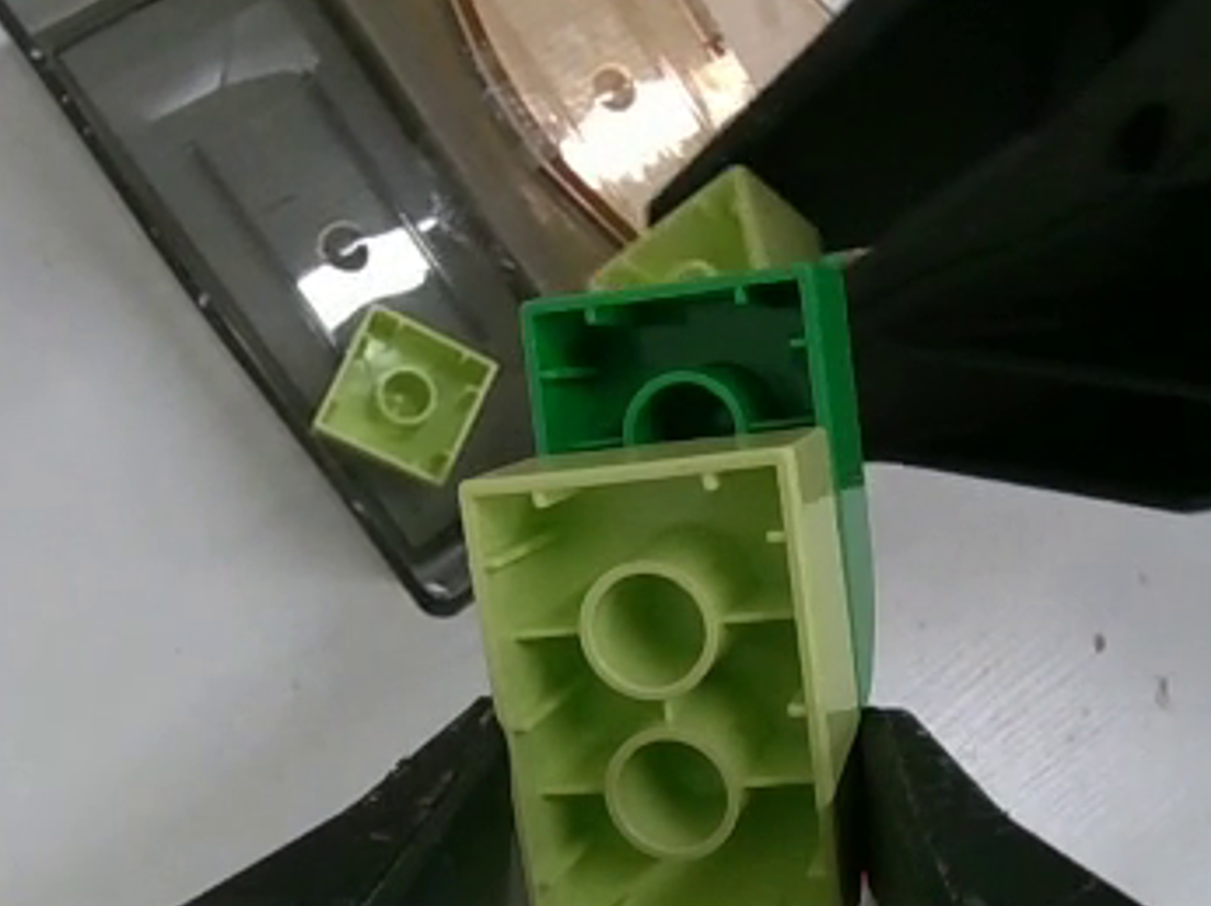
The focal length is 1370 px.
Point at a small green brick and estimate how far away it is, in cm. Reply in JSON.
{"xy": [729, 229], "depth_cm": 19.8}
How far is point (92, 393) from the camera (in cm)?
31.0
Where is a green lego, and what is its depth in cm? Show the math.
Position in the image: (659, 582)
Opposite edges: (505, 724), (856, 684)
Apparent span = √((856 − 505)² + (724 − 684)²) = 353 px
Actual span ≈ 3.4 cm
Distance from the camera = focal length × actual span ÷ apparent span = 1370 × 3.4 ÷ 353 = 13.2 cm
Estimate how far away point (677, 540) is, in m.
0.127
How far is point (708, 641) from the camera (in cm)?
12.3
